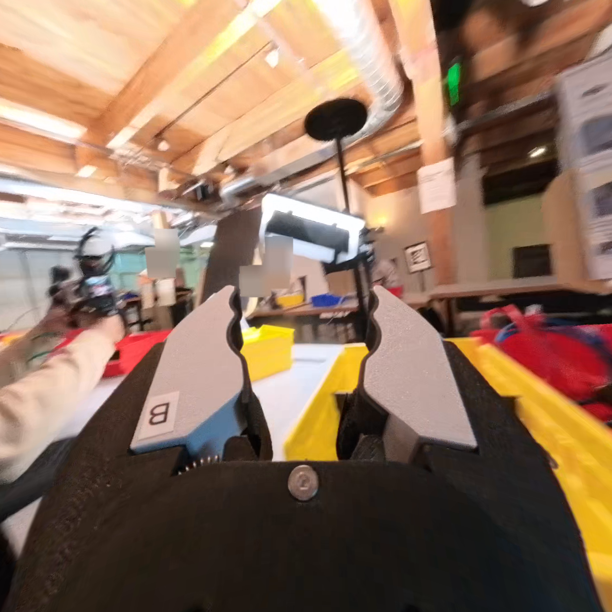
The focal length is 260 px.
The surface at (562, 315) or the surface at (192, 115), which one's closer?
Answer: the surface at (562, 315)
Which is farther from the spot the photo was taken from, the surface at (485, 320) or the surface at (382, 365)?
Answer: the surface at (485, 320)
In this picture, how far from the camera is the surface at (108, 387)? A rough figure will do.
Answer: about 0.8 meters
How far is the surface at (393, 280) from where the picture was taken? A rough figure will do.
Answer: about 2.7 meters
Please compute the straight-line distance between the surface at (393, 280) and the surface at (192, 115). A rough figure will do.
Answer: about 3.5 meters
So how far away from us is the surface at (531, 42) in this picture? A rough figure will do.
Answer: about 2.9 meters
